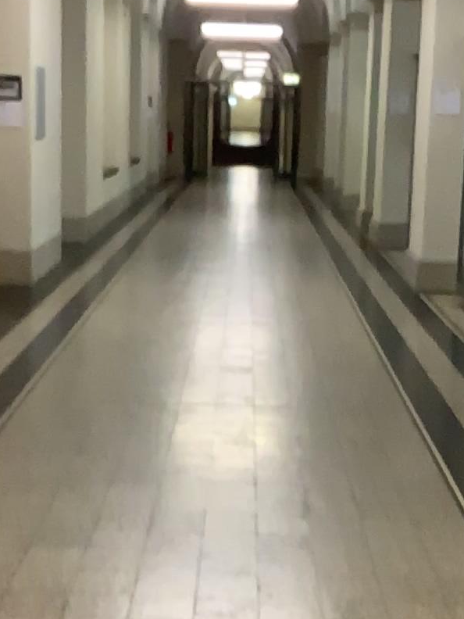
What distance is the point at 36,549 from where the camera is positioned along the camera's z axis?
14.3 ft

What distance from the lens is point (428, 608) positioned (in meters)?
3.93

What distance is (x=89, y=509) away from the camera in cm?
481

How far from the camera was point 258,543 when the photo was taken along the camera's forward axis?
14.7 feet
